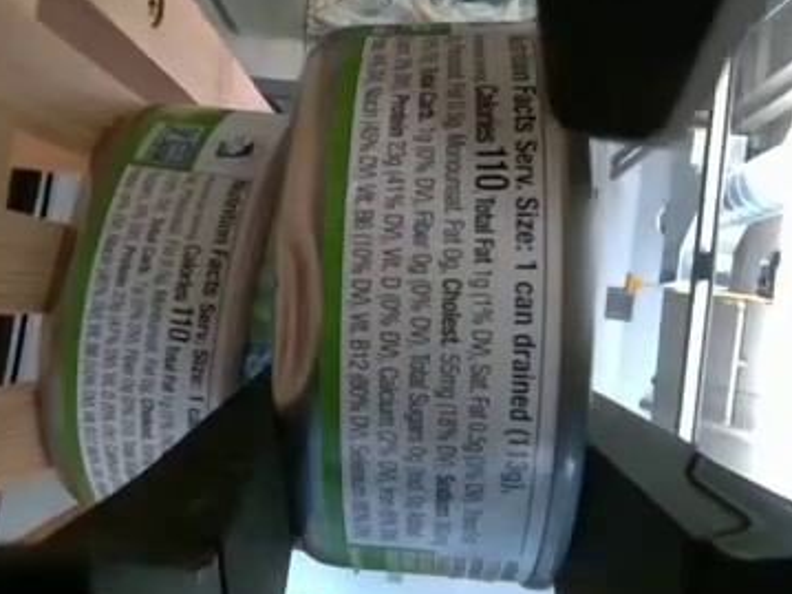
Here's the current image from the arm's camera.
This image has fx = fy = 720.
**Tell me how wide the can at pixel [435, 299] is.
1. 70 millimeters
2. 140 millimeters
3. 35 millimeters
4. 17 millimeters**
3.

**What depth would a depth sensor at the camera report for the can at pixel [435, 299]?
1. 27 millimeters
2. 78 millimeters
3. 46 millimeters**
2.

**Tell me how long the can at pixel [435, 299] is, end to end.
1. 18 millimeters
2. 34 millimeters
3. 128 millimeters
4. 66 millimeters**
4.

